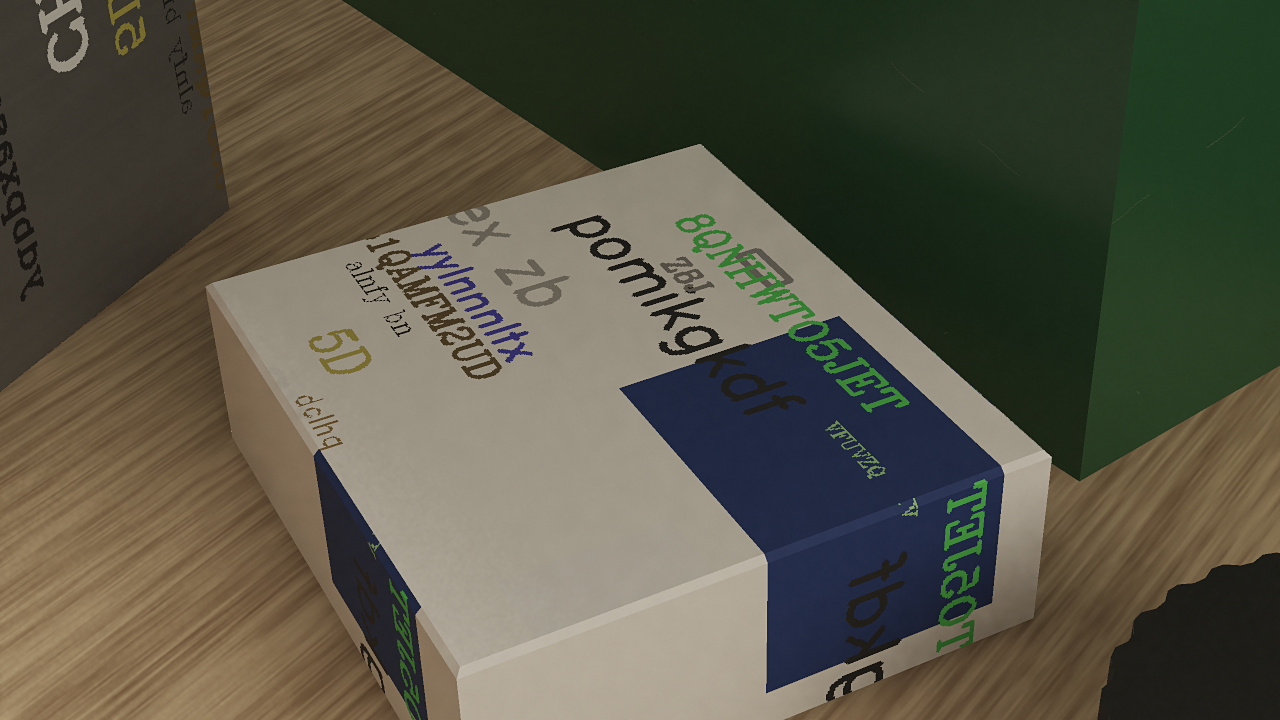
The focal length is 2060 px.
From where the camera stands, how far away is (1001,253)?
0.901 feet

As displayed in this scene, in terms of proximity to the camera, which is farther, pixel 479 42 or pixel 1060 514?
pixel 479 42

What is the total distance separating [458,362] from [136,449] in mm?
59

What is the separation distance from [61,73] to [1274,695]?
7.41 inches

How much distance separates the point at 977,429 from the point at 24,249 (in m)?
0.142

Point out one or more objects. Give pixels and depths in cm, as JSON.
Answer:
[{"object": "box", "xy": [624, 457], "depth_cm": 24.3}]

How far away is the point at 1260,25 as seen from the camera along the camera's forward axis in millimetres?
256

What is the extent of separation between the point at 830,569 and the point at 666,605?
0.070ft

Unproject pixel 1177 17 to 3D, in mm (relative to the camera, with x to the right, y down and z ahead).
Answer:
(64, -41, 244)

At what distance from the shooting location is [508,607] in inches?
8.74

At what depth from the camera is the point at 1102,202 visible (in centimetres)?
25.5

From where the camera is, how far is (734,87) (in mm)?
310

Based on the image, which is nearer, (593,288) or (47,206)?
(593,288)

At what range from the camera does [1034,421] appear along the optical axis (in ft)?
0.926

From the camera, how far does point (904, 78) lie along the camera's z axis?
27.7cm

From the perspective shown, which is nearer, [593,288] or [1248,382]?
[593,288]

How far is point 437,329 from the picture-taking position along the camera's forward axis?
26.5 cm

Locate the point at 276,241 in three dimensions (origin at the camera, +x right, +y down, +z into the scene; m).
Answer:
(-0.059, -0.019, 0.335)
